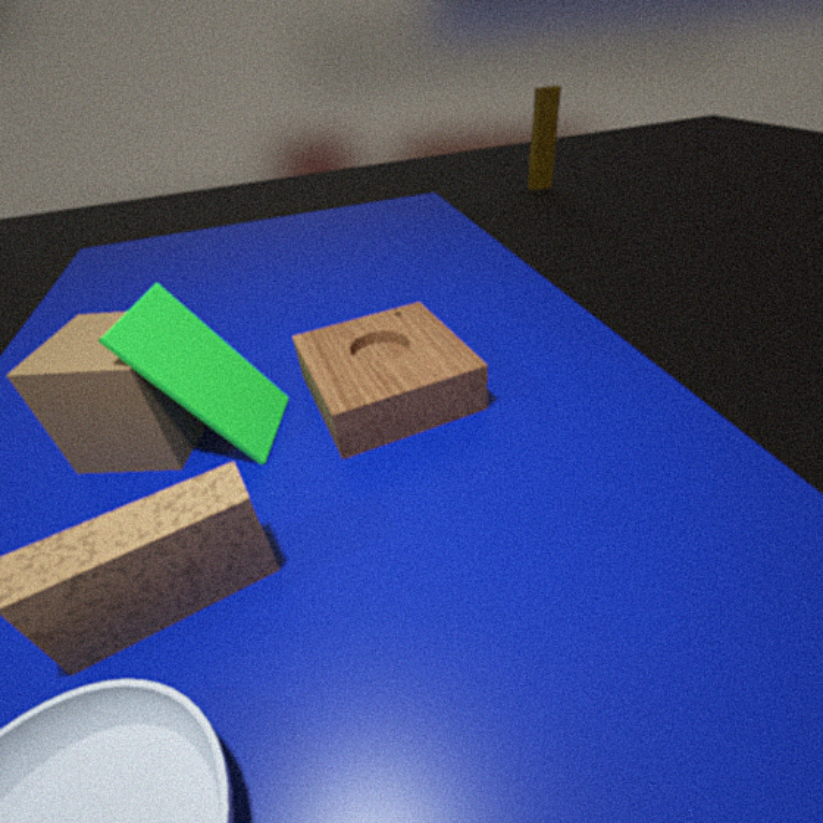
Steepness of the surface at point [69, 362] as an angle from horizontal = 0°
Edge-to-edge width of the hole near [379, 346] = 4.3 centimeters
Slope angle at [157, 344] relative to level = 57°
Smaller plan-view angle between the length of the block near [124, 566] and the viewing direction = 63°
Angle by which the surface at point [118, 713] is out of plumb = 27°
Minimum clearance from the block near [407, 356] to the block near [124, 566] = 6.6 centimeters
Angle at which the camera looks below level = 39°
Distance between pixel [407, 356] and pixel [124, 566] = 20.1 centimeters
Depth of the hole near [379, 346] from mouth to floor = 1.0 centimeters
